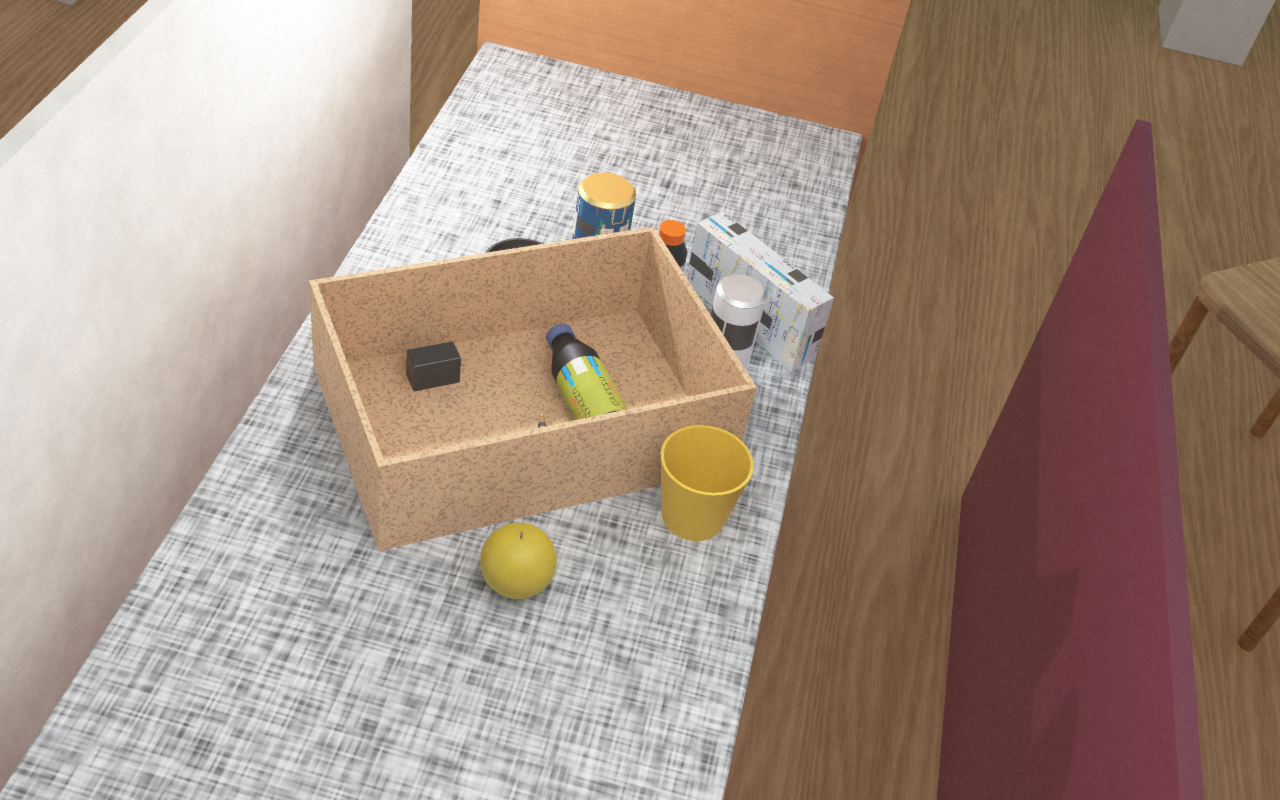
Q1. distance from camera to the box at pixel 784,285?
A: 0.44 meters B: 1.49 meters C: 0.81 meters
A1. B

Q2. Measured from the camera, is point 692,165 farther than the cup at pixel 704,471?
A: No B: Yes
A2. B

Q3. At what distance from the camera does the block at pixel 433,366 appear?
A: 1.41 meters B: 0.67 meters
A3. A

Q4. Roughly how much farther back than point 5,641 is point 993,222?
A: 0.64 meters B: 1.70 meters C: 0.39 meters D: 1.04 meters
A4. B

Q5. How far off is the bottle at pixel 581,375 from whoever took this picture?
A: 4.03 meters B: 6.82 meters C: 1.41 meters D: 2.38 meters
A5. C

